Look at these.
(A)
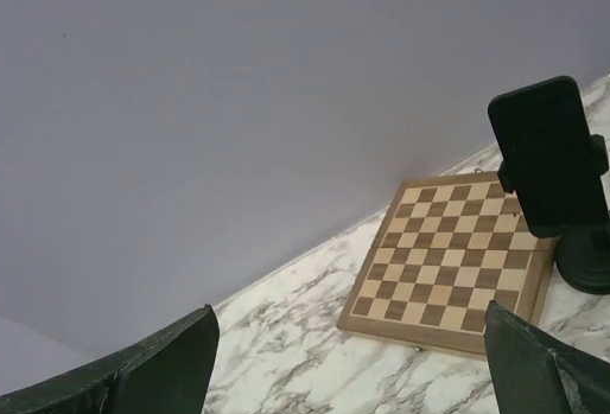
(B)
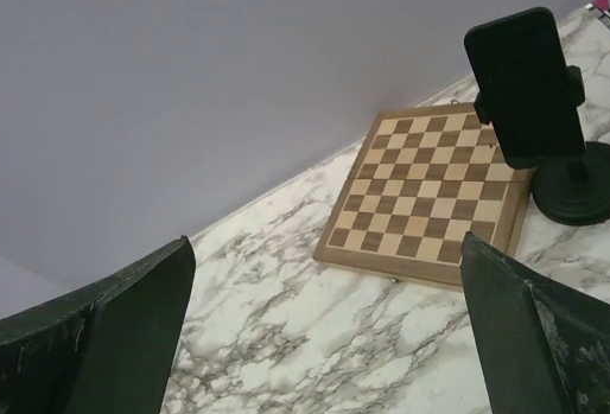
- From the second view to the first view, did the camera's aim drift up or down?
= up
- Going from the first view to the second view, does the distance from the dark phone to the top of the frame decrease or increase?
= decrease
